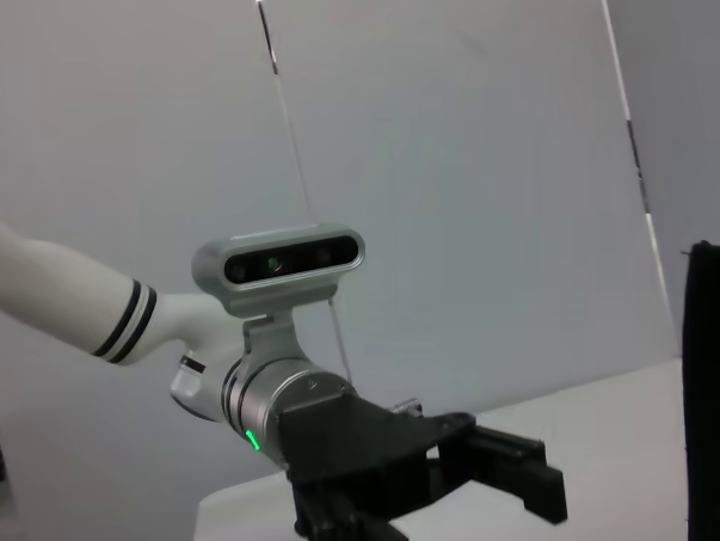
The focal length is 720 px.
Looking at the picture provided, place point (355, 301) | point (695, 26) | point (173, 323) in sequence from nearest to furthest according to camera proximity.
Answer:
point (173, 323) → point (695, 26) → point (355, 301)

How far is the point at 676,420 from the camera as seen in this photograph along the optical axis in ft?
2.325

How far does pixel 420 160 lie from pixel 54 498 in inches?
21.87

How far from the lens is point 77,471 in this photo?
0.807m

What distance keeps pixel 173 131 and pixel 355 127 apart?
7.91 inches

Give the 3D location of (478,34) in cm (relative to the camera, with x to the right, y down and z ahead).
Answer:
(13.6, -27.2, 83.4)

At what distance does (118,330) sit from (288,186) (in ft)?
1.206

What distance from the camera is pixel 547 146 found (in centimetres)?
85.4

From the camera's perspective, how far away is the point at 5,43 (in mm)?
782

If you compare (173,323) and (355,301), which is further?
(355,301)

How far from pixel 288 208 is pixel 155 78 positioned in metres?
0.200

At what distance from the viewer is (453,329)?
85.4 centimetres

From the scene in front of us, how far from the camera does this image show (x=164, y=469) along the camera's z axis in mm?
818

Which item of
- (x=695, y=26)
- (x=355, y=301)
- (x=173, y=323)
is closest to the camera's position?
(x=173, y=323)

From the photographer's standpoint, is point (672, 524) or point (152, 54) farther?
point (152, 54)

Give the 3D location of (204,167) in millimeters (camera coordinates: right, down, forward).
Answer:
(-173, -114, 812)

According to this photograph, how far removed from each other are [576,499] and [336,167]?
1.433ft

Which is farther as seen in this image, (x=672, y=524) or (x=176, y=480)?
(x=176, y=480)

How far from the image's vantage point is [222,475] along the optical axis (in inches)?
32.52

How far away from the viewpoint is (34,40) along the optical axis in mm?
785

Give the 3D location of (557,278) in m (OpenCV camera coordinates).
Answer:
(0.237, 0.010, 0.868)

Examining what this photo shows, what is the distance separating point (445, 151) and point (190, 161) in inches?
11.43

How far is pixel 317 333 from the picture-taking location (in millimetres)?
835
